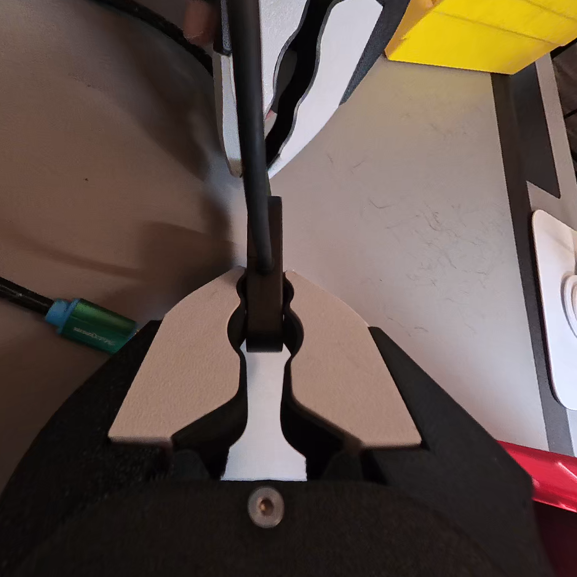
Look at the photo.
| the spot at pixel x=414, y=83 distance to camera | 31.6 cm. |
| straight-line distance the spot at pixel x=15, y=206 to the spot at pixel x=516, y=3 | 40.1 cm. |
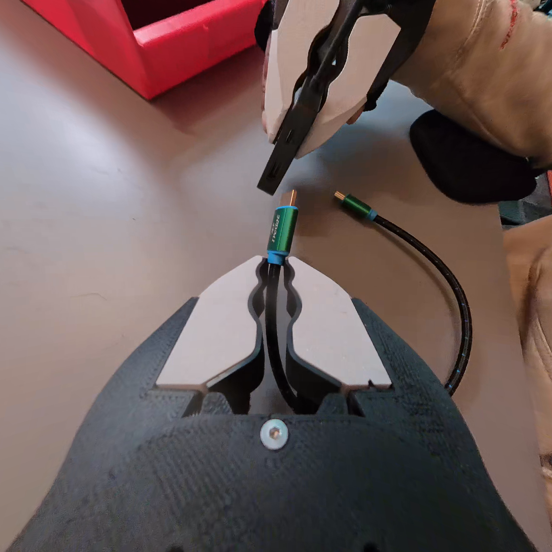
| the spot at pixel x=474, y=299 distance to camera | 22.2 cm. |
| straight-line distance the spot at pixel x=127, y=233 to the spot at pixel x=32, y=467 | 14.2 cm. |
